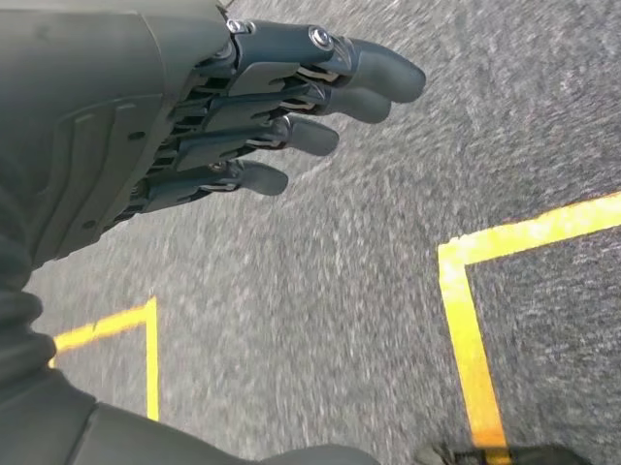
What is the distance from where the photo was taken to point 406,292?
0.64 metres

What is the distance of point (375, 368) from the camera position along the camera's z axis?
644mm

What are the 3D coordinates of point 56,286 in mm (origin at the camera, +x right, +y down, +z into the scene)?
(-754, 160, 1262)

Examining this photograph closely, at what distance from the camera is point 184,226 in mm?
966

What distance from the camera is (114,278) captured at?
1.09 meters

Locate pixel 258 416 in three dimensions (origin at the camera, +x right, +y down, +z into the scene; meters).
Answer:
(-0.093, 0.331, 0.757)

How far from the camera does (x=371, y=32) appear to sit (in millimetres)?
756

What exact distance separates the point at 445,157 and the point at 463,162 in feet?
0.09

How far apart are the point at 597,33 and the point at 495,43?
132 millimetres

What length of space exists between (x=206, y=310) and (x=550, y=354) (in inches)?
24.96

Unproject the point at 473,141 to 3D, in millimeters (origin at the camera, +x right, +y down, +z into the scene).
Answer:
(243, -135, 614)

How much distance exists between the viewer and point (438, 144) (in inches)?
25.43

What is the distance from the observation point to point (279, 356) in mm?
751

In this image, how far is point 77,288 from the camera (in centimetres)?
119.3

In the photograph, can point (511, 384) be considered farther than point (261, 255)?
No

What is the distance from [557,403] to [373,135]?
1.568 ft

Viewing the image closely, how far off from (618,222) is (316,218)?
0.45m

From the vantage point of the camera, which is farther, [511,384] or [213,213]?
[213,213]

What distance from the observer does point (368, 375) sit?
0.65 m

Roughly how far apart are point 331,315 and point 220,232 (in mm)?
325
